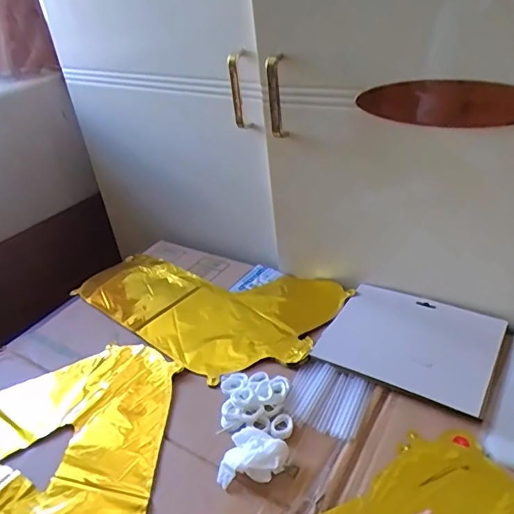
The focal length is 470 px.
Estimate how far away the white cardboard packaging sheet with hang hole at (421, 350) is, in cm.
57.4
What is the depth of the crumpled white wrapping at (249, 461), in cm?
45.5
